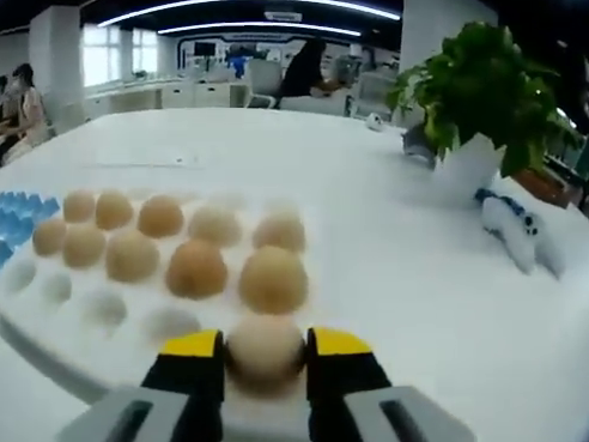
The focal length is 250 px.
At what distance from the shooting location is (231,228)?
0.624 feet

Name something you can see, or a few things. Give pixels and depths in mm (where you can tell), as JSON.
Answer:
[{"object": "table", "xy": [383, 253], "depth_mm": 247}, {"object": "white tray", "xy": [60, 358]}, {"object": "plant", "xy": [485, 91]}, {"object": "egg", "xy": [265, 351], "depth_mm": 95}]

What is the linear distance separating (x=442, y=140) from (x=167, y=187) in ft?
1.427

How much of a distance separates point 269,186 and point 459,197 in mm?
352

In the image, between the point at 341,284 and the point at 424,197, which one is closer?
the point at 341,284

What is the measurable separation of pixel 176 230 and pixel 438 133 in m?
0.402

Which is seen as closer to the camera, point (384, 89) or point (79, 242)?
point (79, 242)

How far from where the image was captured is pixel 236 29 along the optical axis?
4360 mm

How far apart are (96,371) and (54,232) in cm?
14.1

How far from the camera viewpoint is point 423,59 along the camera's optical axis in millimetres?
2365

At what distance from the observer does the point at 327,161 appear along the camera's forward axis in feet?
1.483

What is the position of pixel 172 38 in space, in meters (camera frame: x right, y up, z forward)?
(-2.823, 4.454, 4.378)

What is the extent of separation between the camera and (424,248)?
0.260 meters

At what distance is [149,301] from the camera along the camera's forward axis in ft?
0.435

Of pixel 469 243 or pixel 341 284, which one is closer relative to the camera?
pixel 341 284

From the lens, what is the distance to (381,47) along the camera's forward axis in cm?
380.8

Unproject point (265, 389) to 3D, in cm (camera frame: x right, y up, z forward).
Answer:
(-1.1, -7.5, 9.3)

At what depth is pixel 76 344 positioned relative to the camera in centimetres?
9.3
